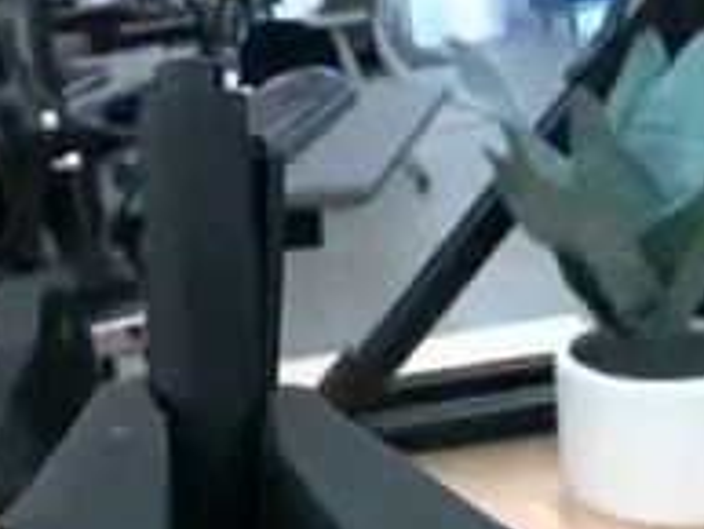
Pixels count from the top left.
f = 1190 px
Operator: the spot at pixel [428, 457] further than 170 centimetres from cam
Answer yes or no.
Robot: no
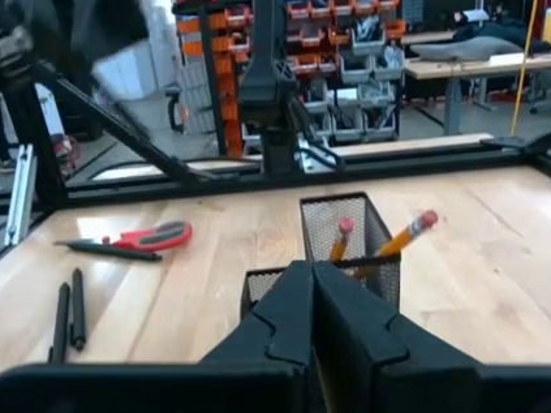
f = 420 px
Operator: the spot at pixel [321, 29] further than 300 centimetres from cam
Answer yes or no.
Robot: no
